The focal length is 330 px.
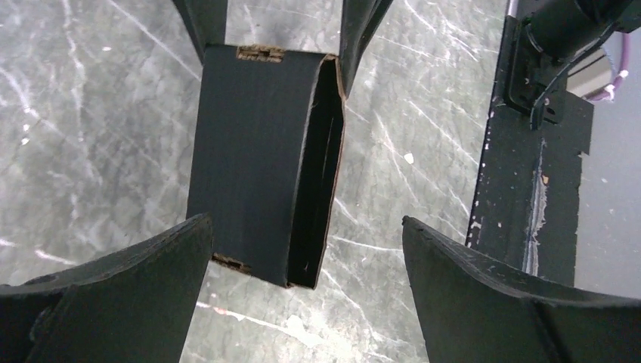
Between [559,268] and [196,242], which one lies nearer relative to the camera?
[196,242]

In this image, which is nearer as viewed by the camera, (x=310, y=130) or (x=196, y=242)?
(x=196, y=242)

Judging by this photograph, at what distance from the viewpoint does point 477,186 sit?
1.034 feet

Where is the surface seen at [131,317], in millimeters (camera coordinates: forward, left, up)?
(85, 50, -35)

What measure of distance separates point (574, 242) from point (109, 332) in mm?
390

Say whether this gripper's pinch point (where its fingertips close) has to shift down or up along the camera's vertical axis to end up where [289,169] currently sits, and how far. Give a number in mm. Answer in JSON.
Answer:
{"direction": "up", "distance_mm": 25}

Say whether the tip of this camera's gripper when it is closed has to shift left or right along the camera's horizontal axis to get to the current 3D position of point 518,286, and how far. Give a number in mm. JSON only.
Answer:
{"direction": "right", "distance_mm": 50}

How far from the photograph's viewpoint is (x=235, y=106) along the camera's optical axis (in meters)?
0.182

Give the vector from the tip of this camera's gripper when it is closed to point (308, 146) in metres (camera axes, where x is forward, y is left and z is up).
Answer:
(0.020, 0.000, 0.037)

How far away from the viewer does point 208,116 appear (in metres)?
0.189

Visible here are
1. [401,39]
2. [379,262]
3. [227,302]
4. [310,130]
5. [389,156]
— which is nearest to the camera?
[310,130]

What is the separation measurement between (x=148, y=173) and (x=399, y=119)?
22.3cm

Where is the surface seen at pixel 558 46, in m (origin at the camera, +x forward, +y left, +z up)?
(0.341, -0.253, 0.145)

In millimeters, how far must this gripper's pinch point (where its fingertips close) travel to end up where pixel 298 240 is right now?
33

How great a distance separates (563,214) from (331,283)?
0.249 metres

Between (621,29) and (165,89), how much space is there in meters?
0.411

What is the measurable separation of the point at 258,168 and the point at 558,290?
0.466 ft

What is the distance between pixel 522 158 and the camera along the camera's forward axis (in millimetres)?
333

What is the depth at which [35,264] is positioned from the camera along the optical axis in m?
0.220

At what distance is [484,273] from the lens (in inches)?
3.28

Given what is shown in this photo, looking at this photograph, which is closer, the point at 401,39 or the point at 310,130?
the point at 310,130

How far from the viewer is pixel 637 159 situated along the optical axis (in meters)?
0.369

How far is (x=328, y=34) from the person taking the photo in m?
0.316

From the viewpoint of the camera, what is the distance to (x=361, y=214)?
0.282m

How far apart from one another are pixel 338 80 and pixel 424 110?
0.181 meters

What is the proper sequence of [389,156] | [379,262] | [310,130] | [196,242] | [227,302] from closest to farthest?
[196,242]
[310,130]
[227,302]
[379,262]
[389,156]

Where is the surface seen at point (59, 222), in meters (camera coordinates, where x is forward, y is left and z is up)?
(0.229, 0.185, -0.028)
